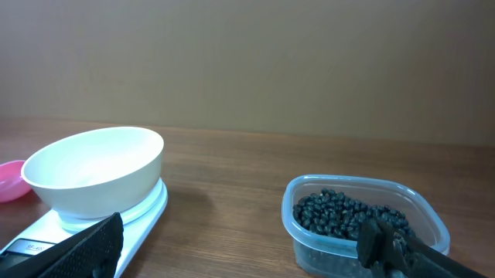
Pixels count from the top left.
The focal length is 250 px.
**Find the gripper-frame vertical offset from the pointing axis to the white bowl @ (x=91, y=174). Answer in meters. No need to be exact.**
0.14m down

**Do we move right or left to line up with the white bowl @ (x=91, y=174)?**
left

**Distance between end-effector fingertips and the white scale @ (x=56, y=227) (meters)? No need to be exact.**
roughly 0.34m

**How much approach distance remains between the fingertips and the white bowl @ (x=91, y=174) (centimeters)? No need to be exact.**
roughly 26cm

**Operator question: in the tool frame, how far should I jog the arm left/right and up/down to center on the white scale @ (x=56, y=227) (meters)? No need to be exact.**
0.24m left and 0.16m down

